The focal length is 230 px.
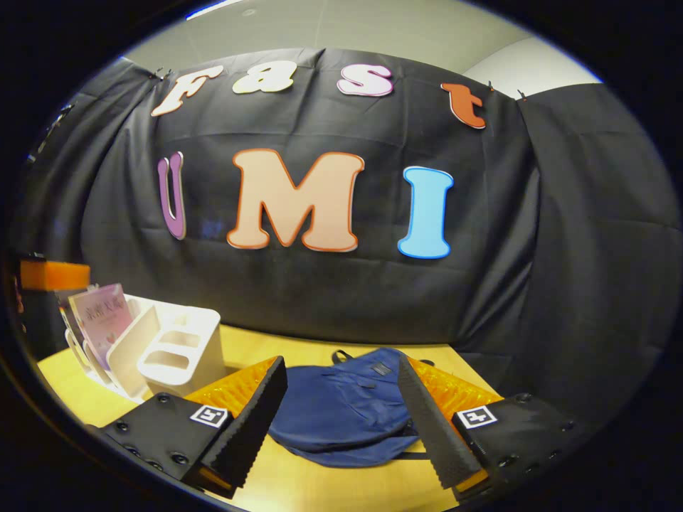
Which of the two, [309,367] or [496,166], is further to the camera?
[496,166]

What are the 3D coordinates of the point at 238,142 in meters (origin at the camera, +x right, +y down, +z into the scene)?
(-0.316, -0.396, 0.567)

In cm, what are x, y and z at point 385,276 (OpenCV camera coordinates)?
(12.6, 6.6, 64.5)

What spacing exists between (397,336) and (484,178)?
66.1cm

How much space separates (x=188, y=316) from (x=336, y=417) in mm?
370

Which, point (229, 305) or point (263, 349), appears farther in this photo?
point (229, 305)

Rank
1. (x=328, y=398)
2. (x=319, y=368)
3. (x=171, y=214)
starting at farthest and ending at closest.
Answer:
(x=171, y=214) > (x=319, y=368) > (x=328, y=398)

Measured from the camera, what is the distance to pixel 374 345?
2.233ft

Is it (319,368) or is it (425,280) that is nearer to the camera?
(319,368)

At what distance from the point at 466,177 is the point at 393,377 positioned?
2.262ft

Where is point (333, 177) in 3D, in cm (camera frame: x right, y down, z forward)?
(-2.3, -24.4, 59.1)

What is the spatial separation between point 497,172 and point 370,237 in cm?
53.6

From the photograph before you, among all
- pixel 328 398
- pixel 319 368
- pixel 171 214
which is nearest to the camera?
pixel 328 398

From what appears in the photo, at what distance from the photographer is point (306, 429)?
0.957ft

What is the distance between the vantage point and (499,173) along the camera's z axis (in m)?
0.61

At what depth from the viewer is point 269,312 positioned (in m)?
0.66

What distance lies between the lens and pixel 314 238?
622mm

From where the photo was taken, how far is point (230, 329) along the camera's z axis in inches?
25.47

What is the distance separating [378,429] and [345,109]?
0.94m

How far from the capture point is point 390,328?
670 mm

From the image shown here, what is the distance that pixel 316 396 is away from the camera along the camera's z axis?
1.287ft

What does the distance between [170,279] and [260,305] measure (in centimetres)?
33.6

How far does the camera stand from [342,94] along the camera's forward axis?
1.864 ft
